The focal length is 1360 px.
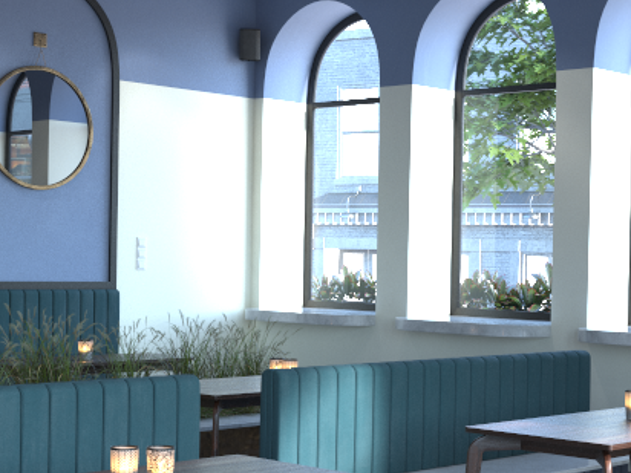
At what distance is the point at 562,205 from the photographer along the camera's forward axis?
8819 millimetres

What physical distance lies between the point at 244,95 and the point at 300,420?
225 inches

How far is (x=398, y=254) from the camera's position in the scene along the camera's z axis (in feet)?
32.4

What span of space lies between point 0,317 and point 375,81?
3.42m

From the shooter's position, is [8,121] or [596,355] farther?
[8,121]

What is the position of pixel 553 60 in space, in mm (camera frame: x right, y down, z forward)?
(1680, -1246, 9523)

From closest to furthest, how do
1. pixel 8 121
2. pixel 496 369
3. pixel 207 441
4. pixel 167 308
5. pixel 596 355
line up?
1. pixel 496 369
2. pixel 207 441
3. pixel 596 355
4. pixel 8 121
5. pixel 167 308

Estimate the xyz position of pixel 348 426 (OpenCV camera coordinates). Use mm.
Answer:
(142, 814, 5817)

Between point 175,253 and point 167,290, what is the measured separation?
29cm

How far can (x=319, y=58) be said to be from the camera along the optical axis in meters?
11.2

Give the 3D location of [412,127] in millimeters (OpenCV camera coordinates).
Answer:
(706, -786, 9841)

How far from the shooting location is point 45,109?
976 cm

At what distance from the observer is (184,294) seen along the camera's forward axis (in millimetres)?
10608

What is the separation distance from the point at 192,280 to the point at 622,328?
3.59 m

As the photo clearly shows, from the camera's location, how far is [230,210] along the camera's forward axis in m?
10.9

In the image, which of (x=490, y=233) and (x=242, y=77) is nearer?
(x=490, y=233)

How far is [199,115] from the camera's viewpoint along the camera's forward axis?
35.1ft

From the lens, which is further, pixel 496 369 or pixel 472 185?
pixel 472 185

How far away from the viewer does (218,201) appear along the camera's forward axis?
10829 mm

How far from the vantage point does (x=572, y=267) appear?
8.75m

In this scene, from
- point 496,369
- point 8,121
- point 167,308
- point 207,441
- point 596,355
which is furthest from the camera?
point 167,308

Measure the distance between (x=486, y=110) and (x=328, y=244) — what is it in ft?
6.29

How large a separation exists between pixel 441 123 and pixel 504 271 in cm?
121
